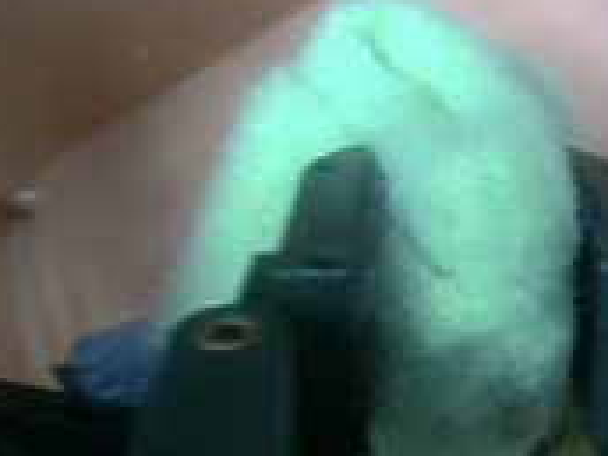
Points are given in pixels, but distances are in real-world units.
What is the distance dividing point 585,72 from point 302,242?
0.416 feet

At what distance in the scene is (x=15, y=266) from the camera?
22.1cm

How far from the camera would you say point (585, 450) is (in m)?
0.082

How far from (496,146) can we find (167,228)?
0.452 feet

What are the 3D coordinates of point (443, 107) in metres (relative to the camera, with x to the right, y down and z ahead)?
(0.016, -0.014, 0.085)

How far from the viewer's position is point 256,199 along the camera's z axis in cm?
9.7

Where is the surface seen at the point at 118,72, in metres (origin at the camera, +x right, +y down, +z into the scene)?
(-0.049, -0.042, 0.209)

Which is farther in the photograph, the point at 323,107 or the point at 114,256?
the point at 114,256

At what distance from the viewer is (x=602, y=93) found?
0.173 metres

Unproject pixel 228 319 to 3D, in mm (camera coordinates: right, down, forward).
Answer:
(-7, 8, 70)

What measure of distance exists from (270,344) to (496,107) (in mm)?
38

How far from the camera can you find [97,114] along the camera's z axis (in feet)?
0.720

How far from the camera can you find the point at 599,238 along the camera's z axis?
79mm

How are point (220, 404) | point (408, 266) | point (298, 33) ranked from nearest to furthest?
point (220, 404) < point (408, 266) < point (298, 33)

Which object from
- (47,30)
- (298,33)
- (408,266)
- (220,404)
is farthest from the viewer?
(298,33)

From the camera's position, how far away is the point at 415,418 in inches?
3.23

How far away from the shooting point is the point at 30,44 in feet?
0.628

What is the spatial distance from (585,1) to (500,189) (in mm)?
122

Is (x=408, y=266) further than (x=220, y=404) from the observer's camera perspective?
Yes

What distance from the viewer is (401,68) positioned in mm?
87

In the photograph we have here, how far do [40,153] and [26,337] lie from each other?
5.0 centimetres

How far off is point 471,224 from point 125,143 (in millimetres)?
157

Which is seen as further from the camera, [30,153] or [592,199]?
[30,153]
